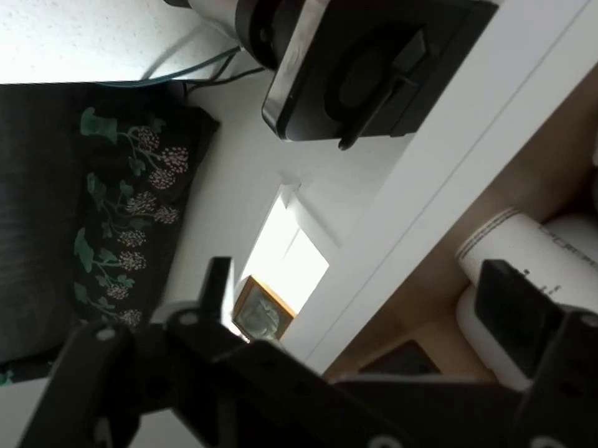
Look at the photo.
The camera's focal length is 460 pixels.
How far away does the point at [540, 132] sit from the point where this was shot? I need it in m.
about 0.221 metres
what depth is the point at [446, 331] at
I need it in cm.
about 47.5 centimetres
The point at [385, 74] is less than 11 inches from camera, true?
nope
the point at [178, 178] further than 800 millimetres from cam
yep
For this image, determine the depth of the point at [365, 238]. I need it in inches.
about 12.0 inches
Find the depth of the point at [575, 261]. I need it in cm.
about 27.1 centimetres
